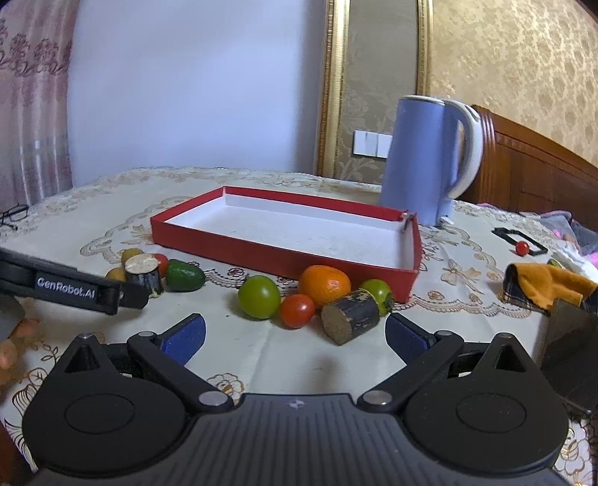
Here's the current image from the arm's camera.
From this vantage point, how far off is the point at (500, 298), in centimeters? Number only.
25.7
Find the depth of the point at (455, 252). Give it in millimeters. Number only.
360
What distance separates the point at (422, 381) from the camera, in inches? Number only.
2.4
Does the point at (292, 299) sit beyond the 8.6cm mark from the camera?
Yes.
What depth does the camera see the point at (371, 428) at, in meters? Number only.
0.046
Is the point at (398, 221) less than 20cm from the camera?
No.
